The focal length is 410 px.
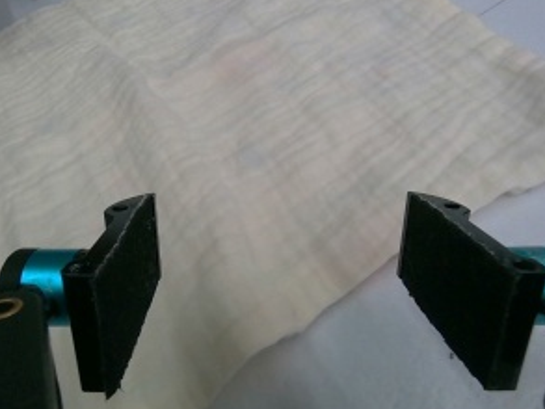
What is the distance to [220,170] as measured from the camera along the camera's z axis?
0.174 metres

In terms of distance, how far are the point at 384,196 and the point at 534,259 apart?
0.087 meters

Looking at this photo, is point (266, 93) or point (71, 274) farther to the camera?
point (266, 93)

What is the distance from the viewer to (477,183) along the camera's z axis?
158 millimetres

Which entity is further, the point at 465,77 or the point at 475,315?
the point at 465,77

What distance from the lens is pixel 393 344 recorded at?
12.6cm

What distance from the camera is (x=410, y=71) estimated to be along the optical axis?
0.654 ft

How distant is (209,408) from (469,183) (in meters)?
0.122

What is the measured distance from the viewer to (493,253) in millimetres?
74

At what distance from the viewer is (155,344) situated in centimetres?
13.2

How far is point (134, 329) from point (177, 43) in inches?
7.79

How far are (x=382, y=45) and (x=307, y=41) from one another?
0.127 feet

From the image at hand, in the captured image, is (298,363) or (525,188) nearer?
(298,363)

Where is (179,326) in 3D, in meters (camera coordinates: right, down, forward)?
(-0.032, 0.041, 0.135)

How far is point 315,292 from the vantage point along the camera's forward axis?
138mm

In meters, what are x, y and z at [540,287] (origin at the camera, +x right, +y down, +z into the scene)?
(0.043, 0.013, 0.069)

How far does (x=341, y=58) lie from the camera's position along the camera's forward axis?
0.210 metres

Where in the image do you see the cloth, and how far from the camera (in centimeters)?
(216,123), 19.1 centimeters
